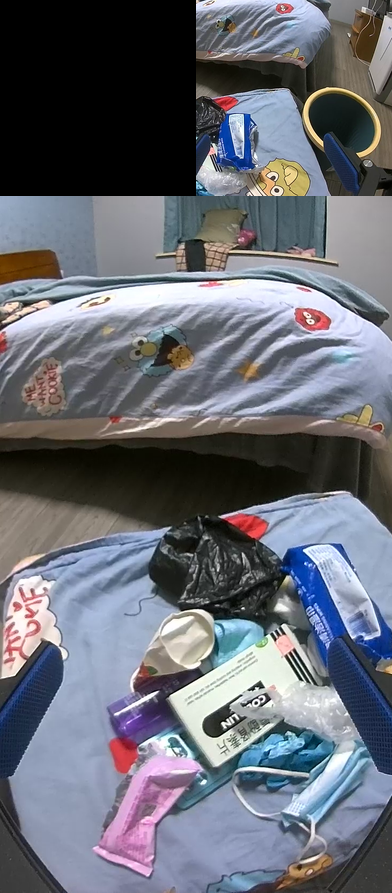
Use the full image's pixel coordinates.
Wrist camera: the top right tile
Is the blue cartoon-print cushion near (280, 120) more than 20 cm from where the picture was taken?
yes
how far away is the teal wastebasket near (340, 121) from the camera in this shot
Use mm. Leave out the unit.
548
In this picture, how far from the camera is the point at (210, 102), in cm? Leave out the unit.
34.3
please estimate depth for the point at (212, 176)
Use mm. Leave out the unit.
207
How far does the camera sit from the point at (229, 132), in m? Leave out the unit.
0.277
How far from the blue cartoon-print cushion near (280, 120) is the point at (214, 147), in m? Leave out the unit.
0.195
